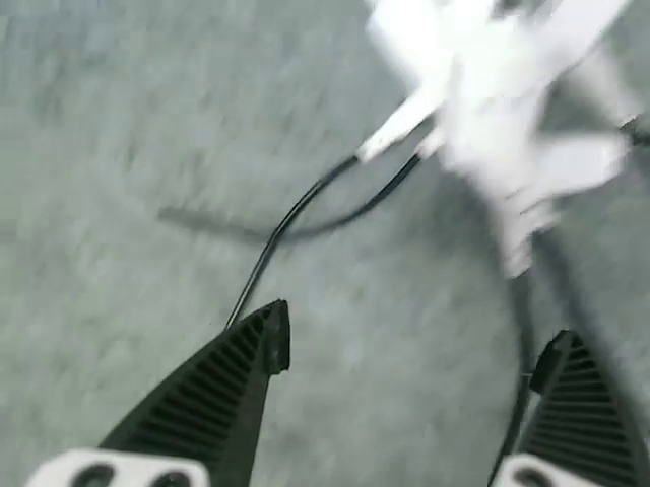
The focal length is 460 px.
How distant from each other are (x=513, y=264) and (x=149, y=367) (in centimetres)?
17.6

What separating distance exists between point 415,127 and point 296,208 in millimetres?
62

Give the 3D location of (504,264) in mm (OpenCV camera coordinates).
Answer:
(81, 10, 220)

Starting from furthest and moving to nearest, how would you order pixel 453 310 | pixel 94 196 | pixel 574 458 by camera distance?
pixel 453 310, pixel 94 196, pixel 574 458

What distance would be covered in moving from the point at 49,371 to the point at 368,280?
0.150 m

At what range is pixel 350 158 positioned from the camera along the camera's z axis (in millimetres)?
205

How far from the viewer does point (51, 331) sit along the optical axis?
20.4 centimetres

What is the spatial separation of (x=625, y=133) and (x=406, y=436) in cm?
18.2

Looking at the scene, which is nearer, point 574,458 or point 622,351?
point 574,458

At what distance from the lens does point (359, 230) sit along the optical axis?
0.211 m

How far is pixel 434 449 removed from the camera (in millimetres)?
233

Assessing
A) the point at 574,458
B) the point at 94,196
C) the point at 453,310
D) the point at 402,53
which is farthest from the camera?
the point at 453,310

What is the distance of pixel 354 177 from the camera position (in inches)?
8.14

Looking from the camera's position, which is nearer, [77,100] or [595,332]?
[77,100]

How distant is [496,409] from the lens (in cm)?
23.3

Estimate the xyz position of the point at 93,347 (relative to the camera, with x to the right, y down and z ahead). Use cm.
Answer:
(-10.8, 4.7, 20.7)

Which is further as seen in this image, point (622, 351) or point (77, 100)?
point (622, 351)

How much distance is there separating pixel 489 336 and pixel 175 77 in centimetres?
18.7

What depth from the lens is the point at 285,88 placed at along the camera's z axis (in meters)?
0.198

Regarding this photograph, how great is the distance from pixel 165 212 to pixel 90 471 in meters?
0.142

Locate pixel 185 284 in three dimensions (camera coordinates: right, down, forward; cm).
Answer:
(-6.7, 1.8, 20.6)

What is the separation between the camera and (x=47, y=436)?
0.212m

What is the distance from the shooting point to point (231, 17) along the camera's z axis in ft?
0.630
